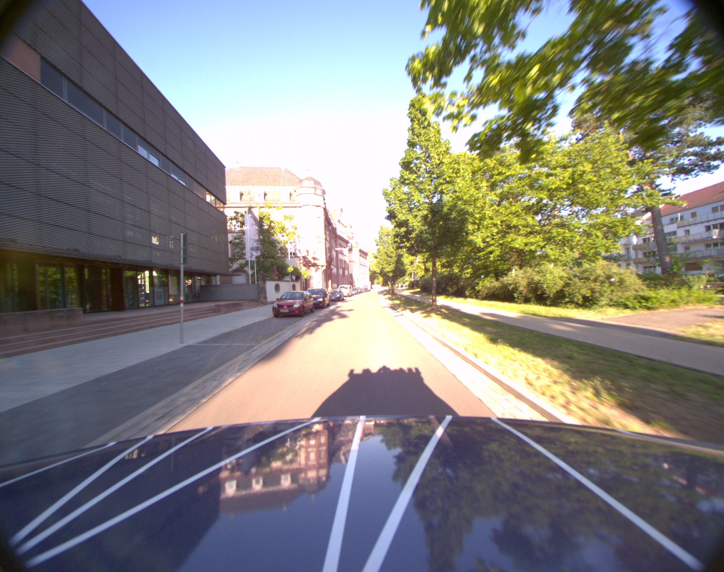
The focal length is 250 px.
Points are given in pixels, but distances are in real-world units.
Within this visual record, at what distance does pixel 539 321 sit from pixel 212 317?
16.2 meters

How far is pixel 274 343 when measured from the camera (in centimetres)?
809

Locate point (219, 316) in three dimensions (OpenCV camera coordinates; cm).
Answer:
(-880, 169, 1560)

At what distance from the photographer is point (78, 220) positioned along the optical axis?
11338 millimetres

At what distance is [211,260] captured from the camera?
23.5 metres

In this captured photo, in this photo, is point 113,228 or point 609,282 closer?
point 609,282

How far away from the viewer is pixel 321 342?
7.59 metres

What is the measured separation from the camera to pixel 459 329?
8.73 meters

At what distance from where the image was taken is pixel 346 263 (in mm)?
74249

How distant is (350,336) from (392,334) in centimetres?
138

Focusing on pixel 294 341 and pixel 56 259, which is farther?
pixel 56 259

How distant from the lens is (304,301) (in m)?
14.3

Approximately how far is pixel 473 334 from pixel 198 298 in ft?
77.8

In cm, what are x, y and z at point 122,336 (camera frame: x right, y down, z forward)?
(-866, 173, 915)

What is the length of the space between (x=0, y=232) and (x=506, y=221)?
793 inches

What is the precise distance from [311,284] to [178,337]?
1243 inches

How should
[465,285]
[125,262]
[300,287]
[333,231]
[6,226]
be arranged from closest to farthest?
[6,226], [125,262], [465,285], [300,287], [333,231]

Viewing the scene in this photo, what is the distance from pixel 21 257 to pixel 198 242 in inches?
458

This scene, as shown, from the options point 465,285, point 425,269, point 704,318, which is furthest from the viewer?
point 425,269

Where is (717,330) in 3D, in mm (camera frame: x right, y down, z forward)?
(8719, 1028, 6259)

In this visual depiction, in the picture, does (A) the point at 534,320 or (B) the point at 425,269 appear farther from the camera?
(B) the point at 425,269

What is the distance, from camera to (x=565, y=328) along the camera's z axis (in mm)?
7892

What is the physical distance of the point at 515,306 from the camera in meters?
13.9
